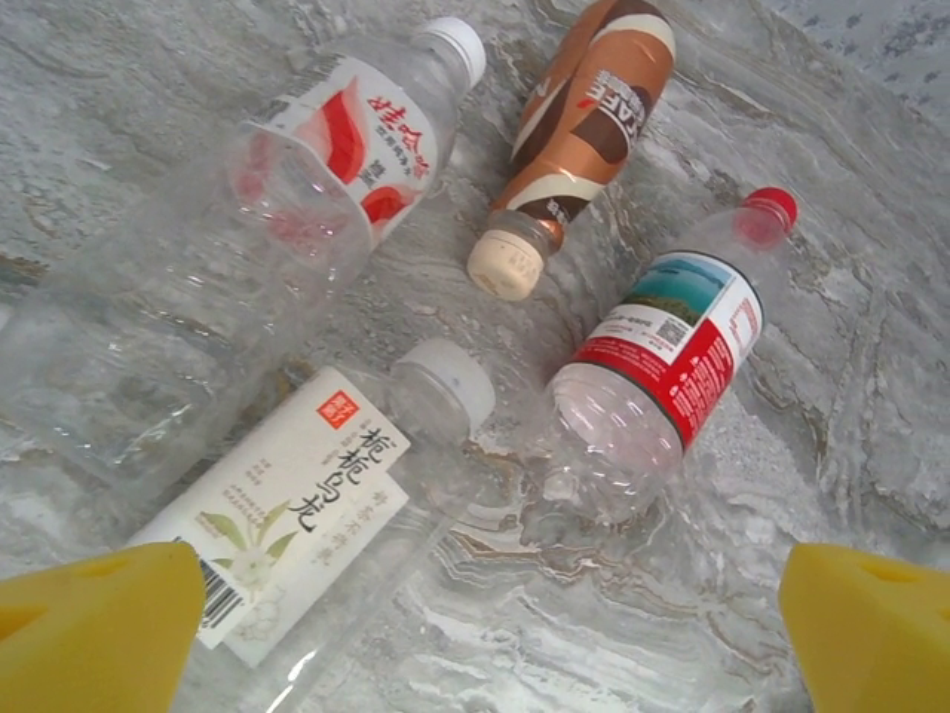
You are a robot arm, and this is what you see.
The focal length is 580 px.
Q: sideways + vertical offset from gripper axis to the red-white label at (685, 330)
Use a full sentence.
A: To center the red-white label at (685, 330) on the tool axis, the gripper moves 8.4 centimeters right and 2.6 centimeters down.
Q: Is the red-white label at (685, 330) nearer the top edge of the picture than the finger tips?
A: Yes.
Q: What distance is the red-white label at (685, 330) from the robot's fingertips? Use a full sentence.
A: From the fingertips, the distance to the red-white label at (685, 330) comes to 18.6 centimeters.
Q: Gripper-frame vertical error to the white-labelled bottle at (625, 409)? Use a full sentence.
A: The gripper's vertical error to the white-labelled bottle at (625, 409), expressed in its own frame, is 4.5 centimeters down.
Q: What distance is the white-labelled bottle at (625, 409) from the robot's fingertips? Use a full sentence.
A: From the fingertips, the distance to the white-labelled bottle at (625, 409) comes to 14.6 centimeters.
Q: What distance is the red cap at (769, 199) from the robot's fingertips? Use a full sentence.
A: From the fingertips, the distance to the red cap at (769, 199) comes to 31.6 centimeters.
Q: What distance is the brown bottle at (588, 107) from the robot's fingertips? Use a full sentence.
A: From the fingertips, the distance to the brown bottle at (588, 107) comes to 23.2 centimeters.
